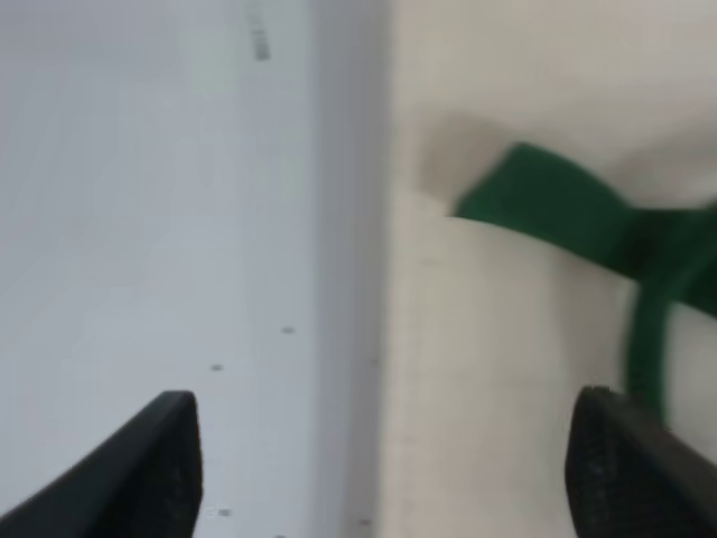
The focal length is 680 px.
What is the distance between the camera and point (385,484)? A rough figure will do. Write numbers in words.
Twenty-eight centimetres
Give me the range from the camera to point (207,173). A rough figure will do. Write numbers in words.
Twenty-six centimetres
What distance separates point (607,45) from the camera? A rough figure will do. Write numbers in words.
Twenty-four centimetres
How far into the scene is point (495,99), counting from the camera? A rough figure will do. Write numbers in words.
Twenty-four centimetres
Depth to point (419,121), please. A rough figure will do. Write numbers in words.
Twenty-five centimetres
